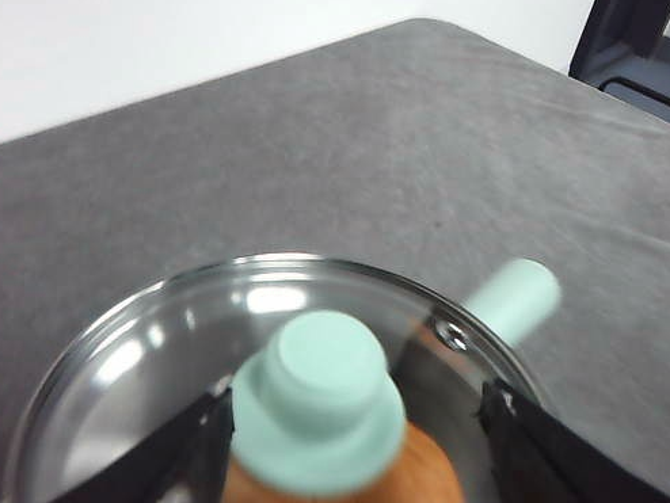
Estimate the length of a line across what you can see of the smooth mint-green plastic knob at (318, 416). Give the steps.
Actual size ≈ 4.6 cm
Opposite edges: (318, 311), (318, 495)
Size in pixels = 495 - 311 = 184 px
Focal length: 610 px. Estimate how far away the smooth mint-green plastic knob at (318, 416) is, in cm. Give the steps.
Distance = focal length × actual size / size in pixels = 610 × 4.6 / 184 = 15.2 cm
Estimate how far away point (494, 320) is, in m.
0.27
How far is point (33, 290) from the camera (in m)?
0.39
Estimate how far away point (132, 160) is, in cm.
50.4
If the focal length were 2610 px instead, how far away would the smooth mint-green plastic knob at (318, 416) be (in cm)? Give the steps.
Distance = focal length × actual size / size in pixels = 2610 × 4.6 / 184 = 65.2 cm
